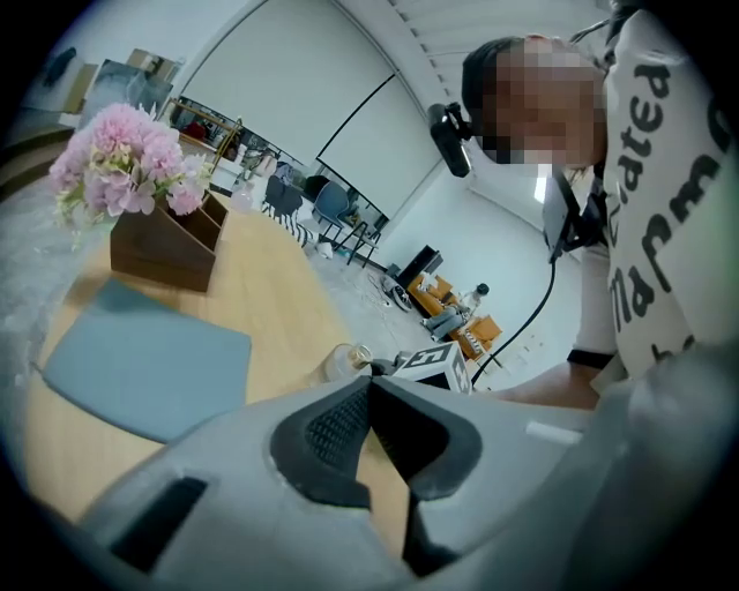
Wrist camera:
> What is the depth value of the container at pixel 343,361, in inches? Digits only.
9.1
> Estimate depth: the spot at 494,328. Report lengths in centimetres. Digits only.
269.0
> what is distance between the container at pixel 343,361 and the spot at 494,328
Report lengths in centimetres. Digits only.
340.9
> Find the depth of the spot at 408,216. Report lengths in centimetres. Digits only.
316.8
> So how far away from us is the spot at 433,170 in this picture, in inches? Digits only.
114.4
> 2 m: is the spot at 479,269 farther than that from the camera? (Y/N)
Y
